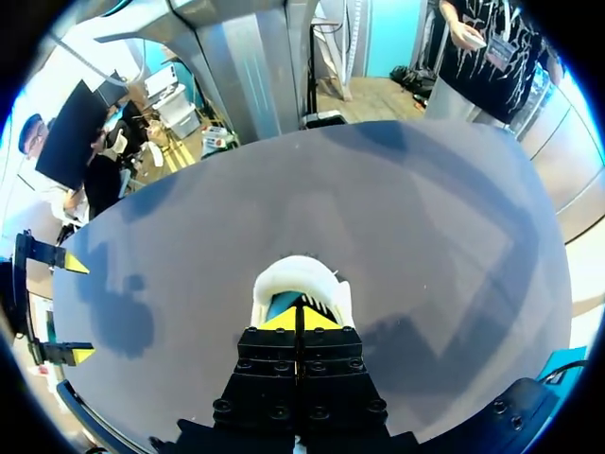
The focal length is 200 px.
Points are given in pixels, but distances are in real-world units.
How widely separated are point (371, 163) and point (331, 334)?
0.26 m

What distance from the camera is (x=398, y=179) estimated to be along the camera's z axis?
10.13 inches

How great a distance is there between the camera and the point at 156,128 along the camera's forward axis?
1296mm

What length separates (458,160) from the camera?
0.876ft

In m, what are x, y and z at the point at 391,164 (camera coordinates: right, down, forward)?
(0.137, -0.101, 0.268)

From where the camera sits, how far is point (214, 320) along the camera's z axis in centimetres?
20.7

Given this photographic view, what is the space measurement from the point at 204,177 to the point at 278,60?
39.4cm

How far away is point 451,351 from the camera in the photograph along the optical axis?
0.535 feet

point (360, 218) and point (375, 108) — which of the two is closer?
point (360, 218)

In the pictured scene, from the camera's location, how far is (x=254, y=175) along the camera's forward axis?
10.90 inches

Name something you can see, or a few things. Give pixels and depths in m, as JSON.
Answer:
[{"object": "pale blue insole", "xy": [278, 307], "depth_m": 0.115}]

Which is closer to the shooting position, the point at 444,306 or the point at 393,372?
the point at 393,372

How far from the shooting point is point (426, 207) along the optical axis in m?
0.24

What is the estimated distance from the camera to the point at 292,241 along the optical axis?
0.773 feet

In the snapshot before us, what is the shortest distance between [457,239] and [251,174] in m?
0.31

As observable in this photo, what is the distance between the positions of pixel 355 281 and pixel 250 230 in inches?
5.57

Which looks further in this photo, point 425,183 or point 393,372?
point 425,183

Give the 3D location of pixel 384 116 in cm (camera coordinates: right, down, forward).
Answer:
(70.1, -96.5, 138.2)
